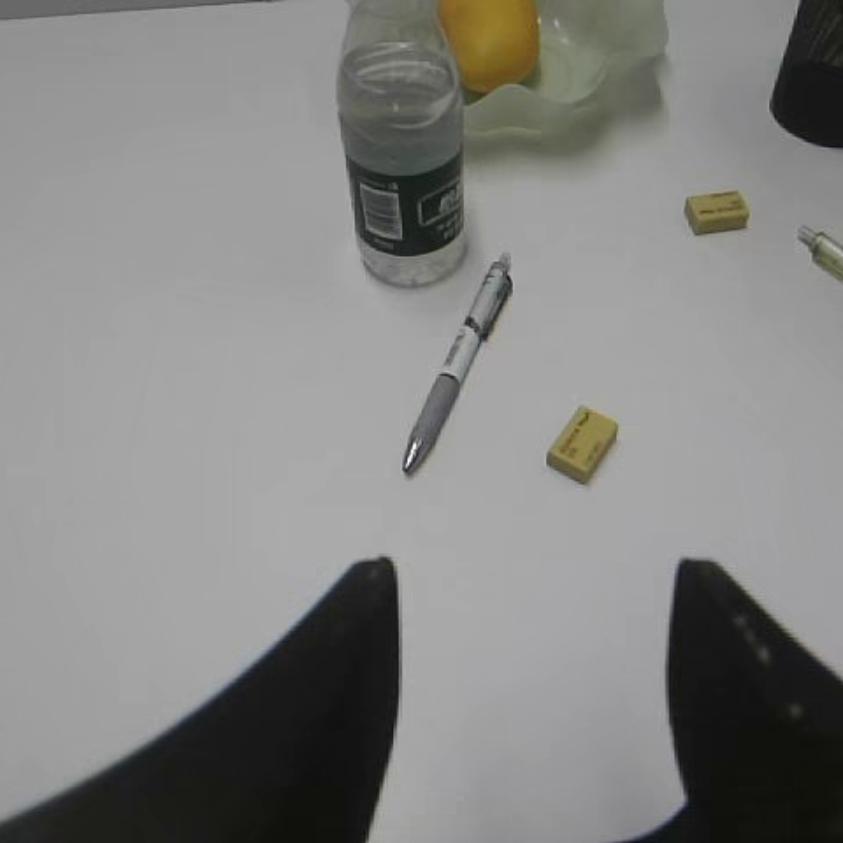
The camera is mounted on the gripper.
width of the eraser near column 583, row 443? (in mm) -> 23 millimeters
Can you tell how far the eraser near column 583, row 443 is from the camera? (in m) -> 0.401 meters
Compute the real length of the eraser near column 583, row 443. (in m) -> 0.035 meters
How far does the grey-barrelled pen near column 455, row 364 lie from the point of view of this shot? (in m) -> 0.430 meters
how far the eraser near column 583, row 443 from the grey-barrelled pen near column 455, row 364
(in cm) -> 7.8 centimeters
